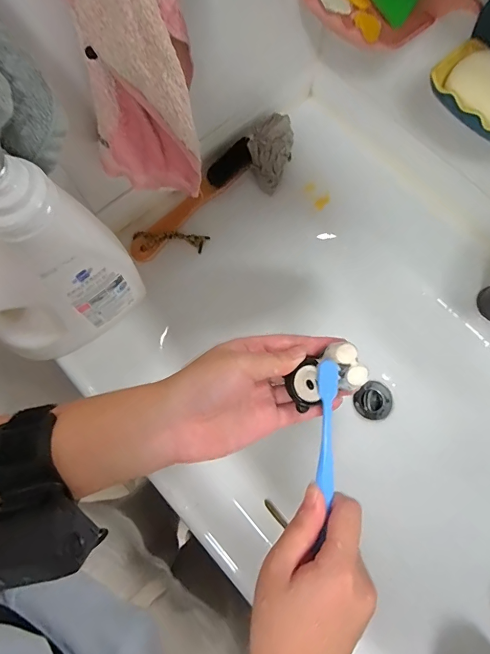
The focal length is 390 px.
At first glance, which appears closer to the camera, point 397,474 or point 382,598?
point 382,598

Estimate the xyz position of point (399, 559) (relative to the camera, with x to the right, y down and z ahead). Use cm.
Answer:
(21.6, 32.4, 55.0)

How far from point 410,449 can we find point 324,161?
0.438m

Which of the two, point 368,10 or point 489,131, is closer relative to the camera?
point 489,131

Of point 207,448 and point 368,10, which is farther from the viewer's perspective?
point 368,10

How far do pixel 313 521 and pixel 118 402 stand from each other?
5.59 inches

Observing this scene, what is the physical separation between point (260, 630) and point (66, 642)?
0.167m

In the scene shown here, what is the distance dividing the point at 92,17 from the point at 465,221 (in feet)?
1.497

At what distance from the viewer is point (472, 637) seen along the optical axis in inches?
18.45

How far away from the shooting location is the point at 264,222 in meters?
0.544

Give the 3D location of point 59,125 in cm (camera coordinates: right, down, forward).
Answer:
(-14.2, -15.3, 30.0)

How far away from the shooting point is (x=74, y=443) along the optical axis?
9.03 inches

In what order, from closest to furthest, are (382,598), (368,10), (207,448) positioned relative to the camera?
1. (207,448)
2. (368,10)
3. (382,598)

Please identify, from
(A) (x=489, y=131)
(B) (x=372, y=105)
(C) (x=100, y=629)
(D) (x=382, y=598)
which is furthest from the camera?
(D) (x=382, y=598)

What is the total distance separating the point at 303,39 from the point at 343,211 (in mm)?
209

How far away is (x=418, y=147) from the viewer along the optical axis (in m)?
0.487

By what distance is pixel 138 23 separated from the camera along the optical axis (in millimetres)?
259

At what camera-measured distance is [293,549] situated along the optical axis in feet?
0.796

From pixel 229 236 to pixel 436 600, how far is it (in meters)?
0.545

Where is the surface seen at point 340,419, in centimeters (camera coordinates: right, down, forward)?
(15.1, 14.6, 62.2)

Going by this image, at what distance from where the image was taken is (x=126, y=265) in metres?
0.410

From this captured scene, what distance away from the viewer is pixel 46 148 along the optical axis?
0.307 meters

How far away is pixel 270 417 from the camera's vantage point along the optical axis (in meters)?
0.275
